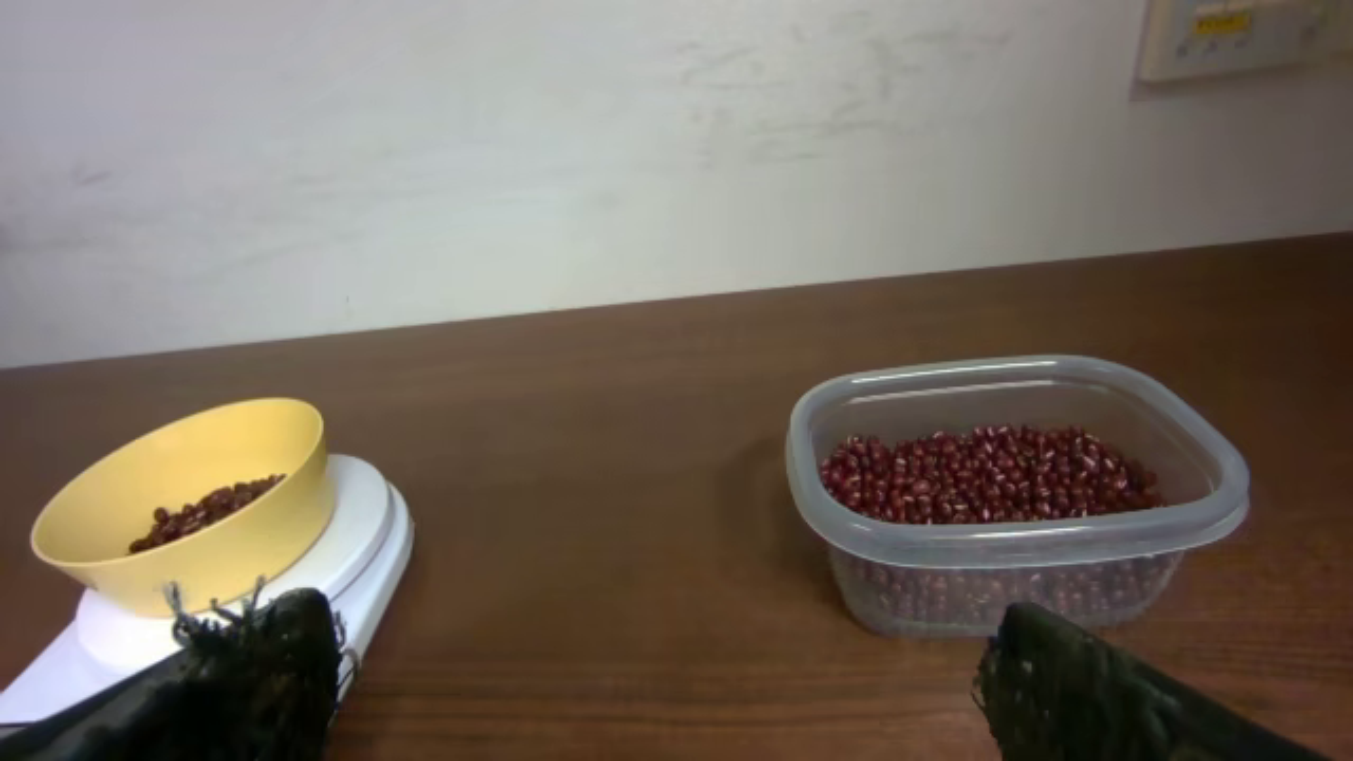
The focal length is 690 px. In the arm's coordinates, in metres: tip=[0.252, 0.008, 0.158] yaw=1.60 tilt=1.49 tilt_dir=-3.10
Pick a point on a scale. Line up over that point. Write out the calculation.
Scale: at (110, 643)
Spot straight below the gripper: below the picture
Offset right in the picture ~ -0.266 m
Offset up in the picture ~ 0.134 m
Picture right, in the arm's axes = (cos(yaw), sin(yaw)) = (cos(1.60), sin(1.60)) = (-0.029, 1.000)
Picture up, in the arm's axes = (-sin(yaw), cos(yaw)) = (-1.000, -0.029)
Move = offset right * picture right + offset up * picture up = -0.266 * (-0.029, 1.000) + 0.134 * (-1.000, -0.029) = (-0.126, -0.270) m
Goal = tip + move = (0.252, 0.008) + (-0.126, -0.270) = (0.126, -0.262) m
Distance to move = sqrt((-0.126)**2 + (-0.270)**2) = 0.298 m
Lined up before the move (within 0.02 m)? 0.298 >= 0.02, so no
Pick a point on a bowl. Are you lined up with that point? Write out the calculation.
Bowl: at (250, 440)
Spot straight below the gripper: below the picture
Offset right in the picture ~ -0.243 m
Offset up in the picture ~ 0.235 m
Picture right, in the arm's axes = (cos(yaw), sin(yaw)) = (cos(1.60), sin(1.60)) = (-0.029, 1.000)
Picture up, in the arm's axes = (-sin(yaw), cos(yaw)) = (-1.000, -0.029)
Move = offset right * picture right + offset up * picture up = -0.243 * (-0.029, 1.000) + 0.235 * (-1.000, -0.029) = (-0.228, -0.250) m
Goal = tip + move = (0.252, 0.008) + (-0.228, -0.250) = (0.024, -0.242) m
Distance to move = sqrt((-0.228)**2 + (-0.250)**2) = 0.338 m
Lined up (within 0.02 m)? 0.338 >= 0.02, so no
